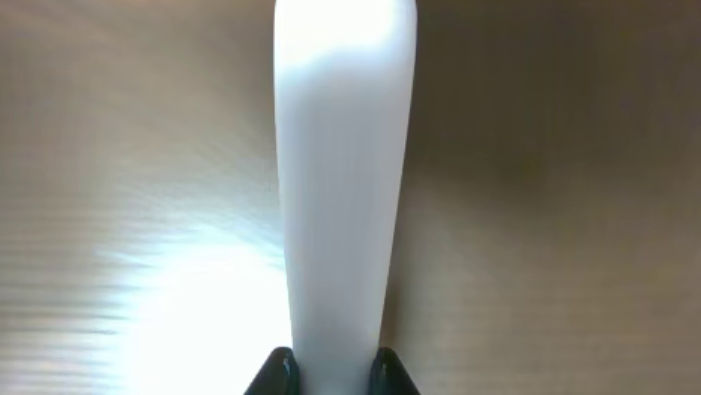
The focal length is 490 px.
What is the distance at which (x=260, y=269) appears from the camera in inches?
5.82

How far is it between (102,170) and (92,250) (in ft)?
0.08

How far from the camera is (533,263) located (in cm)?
14.7

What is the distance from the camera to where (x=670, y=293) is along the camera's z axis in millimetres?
149

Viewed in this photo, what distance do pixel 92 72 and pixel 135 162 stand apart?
0.092ft

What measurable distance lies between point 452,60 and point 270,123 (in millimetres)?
54

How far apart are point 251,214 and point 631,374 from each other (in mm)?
128

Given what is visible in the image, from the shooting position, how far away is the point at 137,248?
0.480ft

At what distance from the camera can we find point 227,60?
13.6cm

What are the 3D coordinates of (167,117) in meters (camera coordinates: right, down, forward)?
(-0.053, -0.023, 0.139)

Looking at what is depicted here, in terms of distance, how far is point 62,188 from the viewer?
143 millimetres

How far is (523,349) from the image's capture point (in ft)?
0.50

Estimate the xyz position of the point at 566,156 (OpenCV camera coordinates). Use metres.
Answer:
(0.061, -0.011, 0.142)

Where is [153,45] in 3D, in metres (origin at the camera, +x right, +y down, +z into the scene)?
(-0.055, -0.043, 0.135)

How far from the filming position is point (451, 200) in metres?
0.14

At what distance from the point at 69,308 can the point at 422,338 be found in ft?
0.37

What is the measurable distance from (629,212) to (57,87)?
0.557ft

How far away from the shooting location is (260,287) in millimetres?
149
